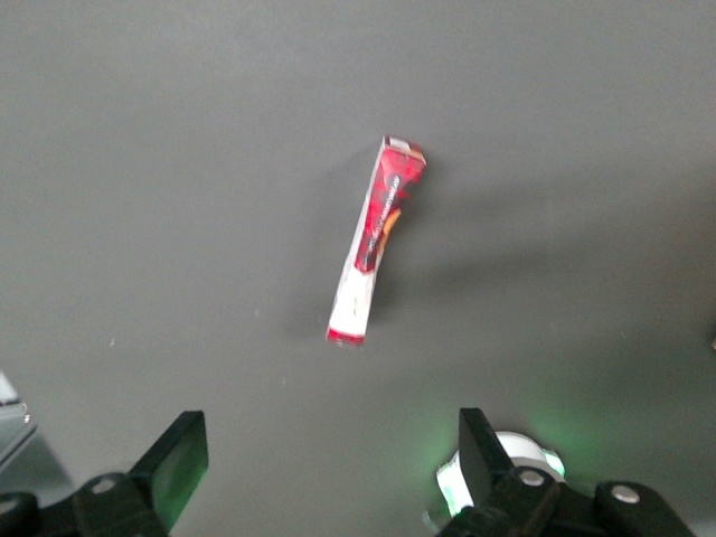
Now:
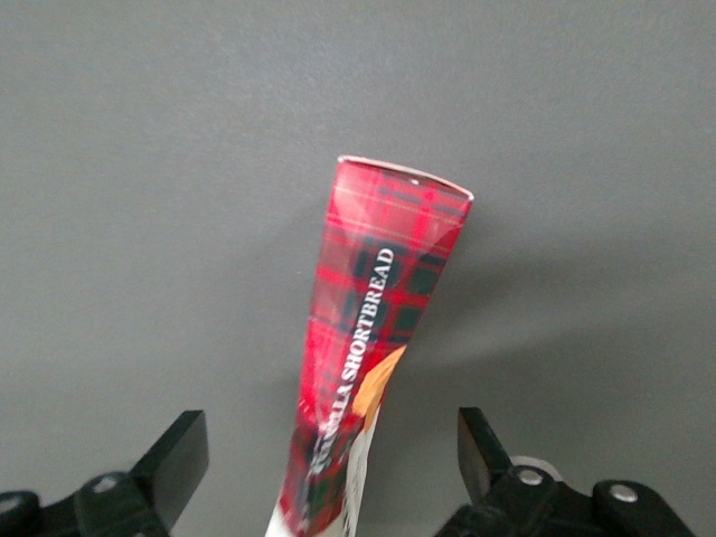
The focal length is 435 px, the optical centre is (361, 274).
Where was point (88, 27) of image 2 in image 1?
[256, 61]
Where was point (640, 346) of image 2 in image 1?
[504, 225]
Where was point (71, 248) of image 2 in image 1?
[238, 167]
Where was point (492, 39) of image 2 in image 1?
[446, 80]
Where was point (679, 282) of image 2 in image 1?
[523, 196]
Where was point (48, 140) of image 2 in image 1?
[232, 114]
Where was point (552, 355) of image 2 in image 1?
[464, 228]
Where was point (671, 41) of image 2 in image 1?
[524, 87]
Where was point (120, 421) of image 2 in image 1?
[256, 254]
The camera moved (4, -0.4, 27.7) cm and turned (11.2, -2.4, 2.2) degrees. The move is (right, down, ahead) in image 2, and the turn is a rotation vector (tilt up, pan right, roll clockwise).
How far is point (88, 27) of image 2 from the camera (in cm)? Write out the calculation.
Match in image 1: (256, 61)
Lens distortion: small
Corrected for the turn = (256, 61) rotated by (-11.2, 2.4, -2.2) degrees = (276, 163)
Shift in x = 276 - 88 = 188 px
Pixels from centre = 276 - 361 = -85 px
Depth = (focal length * move right - pixels from centre * move ahead) / shift = (435 * 4 - (-85) * 27.7) / 188 = (1740 - (-2354.5)) / 188 = 4094.5 / 188 = 21.8 cm
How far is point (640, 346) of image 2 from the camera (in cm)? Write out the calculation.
Match in image 1: (504, 225)
Lens distortion: small
Corrected for the turn = (504, 225) rotated by (-11.2, 2.4, -2.2) degrees = (524, 304)
Shift in x = 524 - 640 = -116 px
Pixels from centre = 524 - 361 = 163 px
Depth = (focal length * move right - pixels from centre * move ahead) / shift = (435 * 4 - 163 * 27.7) / (-116) = (1740 - 4515.1) / (-116) = -2775.1 / (-116) = 23.9 cm
